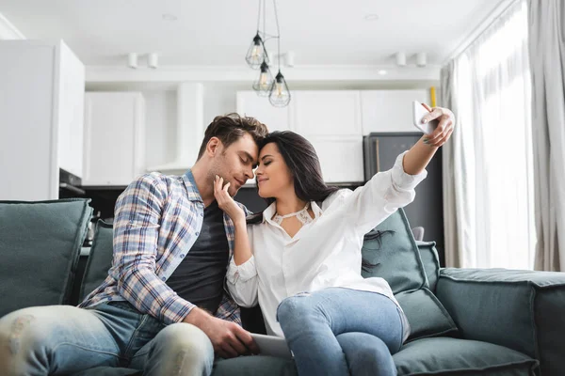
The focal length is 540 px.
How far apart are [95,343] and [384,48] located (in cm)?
470

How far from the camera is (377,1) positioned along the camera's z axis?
4.33 meters

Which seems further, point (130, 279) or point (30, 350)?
point (130, 279)

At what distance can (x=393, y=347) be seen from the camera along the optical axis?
1.44 metres

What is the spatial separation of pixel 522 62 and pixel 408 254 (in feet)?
9.92

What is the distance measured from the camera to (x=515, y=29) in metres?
4.28

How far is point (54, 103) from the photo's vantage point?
14.1 ft

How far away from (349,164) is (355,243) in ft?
13.6

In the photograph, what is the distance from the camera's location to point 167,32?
16.1 feet

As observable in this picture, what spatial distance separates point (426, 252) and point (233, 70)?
4.30 metres

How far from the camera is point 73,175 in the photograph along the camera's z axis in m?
4.79

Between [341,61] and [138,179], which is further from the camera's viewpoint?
[341,61]

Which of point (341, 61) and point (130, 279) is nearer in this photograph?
point (130, 279)

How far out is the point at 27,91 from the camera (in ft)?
14.1

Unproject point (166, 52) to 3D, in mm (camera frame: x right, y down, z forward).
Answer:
(-1166, -1364, 5375)

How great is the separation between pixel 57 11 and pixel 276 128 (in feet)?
7.83

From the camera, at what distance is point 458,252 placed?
5246 mm

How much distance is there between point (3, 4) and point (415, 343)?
4224 mm

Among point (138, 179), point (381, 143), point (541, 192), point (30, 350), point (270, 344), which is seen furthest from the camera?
point (381, 143)

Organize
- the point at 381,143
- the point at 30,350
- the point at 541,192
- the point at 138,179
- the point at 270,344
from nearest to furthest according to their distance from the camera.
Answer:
the point at 30,350
the point at 270,344
the point at 138,179
the point at 541,192
the point at 381,143

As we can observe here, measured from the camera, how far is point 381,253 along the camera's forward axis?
5.86ft

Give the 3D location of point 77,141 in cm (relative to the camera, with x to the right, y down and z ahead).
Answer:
(-185, -42, 484)

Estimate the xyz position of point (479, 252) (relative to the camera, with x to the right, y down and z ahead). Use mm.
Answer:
(1820, 595, 4945)
